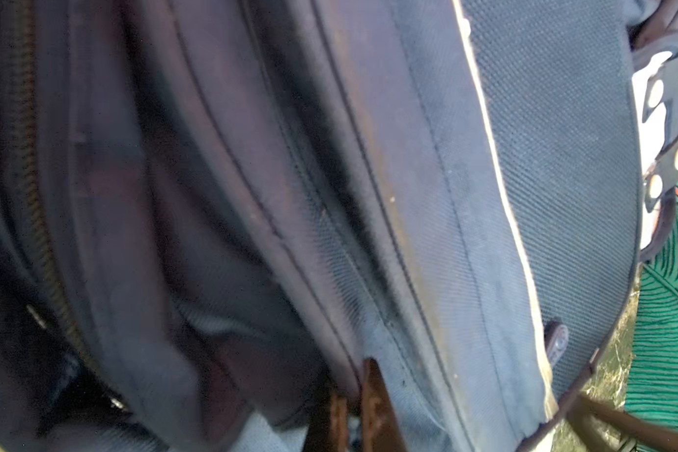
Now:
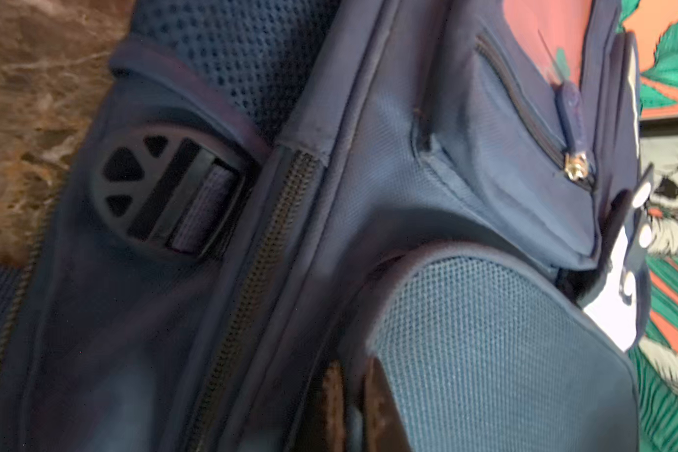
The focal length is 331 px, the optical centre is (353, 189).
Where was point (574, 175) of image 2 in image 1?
out of view
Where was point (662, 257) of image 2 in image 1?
out of view
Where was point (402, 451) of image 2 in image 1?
on the gripper
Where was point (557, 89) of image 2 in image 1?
out of view
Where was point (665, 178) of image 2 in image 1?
out of view
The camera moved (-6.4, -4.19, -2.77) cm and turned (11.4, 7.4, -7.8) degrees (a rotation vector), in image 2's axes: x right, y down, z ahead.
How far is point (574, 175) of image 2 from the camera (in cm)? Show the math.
Match in image 1: out of view, so can't triangulate
Estimated depth ≈ 17.6 cm
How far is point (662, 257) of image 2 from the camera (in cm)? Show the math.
Match in image 1: out of view, so can't triangulate
Estimated depth ≈ 60.8 cm
